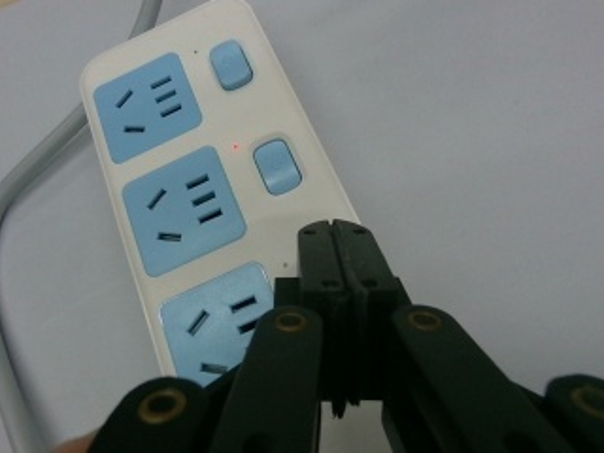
- Quick one: depth of the power strip at (219, 172)?
Options: 13 centimetres | 6 centimetres | 28 centimetres
- 13 centimetres
- The small blue button at (280, 174) — how wide is it in reality, in cm?
- 1 centimetre
- what is distance of the small blue button at (280, 174) to the camera
Options: 27 centimetres | 58 centimetres | 6 centimetres | 13 centimetres
- 13 centimetres
